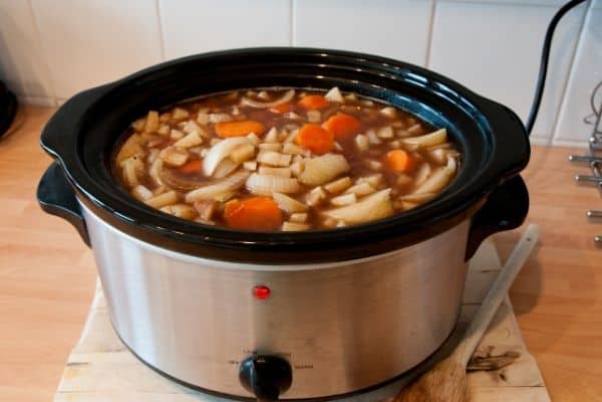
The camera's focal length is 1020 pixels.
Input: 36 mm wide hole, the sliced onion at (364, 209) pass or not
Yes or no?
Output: yes
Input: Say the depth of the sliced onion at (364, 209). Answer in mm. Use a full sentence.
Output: Looking through the camera, the sliced onion at (364, 209) is about 743 mm away.
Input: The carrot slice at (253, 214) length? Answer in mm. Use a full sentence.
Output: A ruler laid along the carrot slice at (253, 214) would read about 42 mm.
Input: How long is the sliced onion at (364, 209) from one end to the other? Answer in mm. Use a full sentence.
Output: End to end, the sliced onion at (364, 209) spans about 47 mm.
